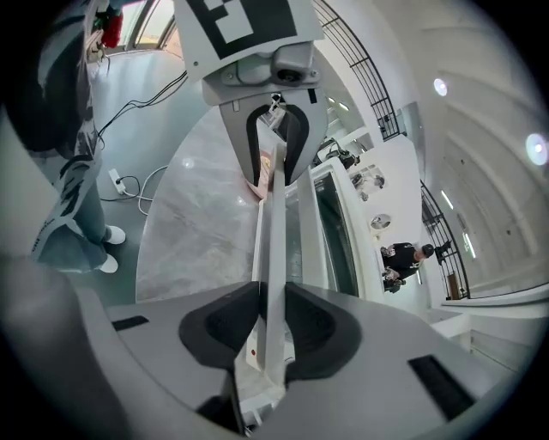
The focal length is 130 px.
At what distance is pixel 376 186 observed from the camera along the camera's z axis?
11.201 feet

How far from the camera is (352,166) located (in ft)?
14.047

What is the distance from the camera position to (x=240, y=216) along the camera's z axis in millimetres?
347

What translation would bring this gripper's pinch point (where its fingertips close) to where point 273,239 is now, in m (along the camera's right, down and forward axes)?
(0.007, -0.034, 0.012)

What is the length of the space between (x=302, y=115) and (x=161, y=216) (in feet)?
0.914

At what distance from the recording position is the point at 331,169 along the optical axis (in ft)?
0.844

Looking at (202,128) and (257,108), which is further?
(202,128)

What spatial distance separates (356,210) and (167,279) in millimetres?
347

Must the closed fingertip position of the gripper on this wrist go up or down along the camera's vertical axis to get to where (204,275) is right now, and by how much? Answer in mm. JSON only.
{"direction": "down", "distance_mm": 61}

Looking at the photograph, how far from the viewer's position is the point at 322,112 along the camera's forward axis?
0.101m

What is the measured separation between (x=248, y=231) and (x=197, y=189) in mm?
168

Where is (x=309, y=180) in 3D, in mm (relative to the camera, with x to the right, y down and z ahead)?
(51, -55, 179)

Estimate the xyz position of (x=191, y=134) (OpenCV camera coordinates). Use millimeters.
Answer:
(-234, -242, 298)

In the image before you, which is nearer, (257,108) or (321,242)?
(257,108)

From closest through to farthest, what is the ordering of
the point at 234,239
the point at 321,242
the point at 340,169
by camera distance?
the point at 321,242, the point at 340,169, the point at 234,239

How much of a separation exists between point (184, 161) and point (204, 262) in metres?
0.242

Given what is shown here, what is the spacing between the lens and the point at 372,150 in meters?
3.961

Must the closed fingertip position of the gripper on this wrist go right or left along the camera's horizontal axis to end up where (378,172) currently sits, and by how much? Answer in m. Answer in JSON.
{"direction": "right", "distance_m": 3.521}

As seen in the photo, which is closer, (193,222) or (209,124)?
(193,222)

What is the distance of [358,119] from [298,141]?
6.072 metres

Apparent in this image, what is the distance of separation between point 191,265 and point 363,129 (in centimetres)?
600.2

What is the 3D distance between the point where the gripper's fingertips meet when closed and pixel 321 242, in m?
0.077

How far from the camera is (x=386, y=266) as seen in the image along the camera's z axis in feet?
4.865

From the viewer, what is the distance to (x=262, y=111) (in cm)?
10.5

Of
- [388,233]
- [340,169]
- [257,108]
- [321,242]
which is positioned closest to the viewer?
[257,108]

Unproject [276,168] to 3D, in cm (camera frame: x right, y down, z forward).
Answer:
(0.4, -5.9, 14.6)

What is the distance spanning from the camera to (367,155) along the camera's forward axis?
4.021 metres
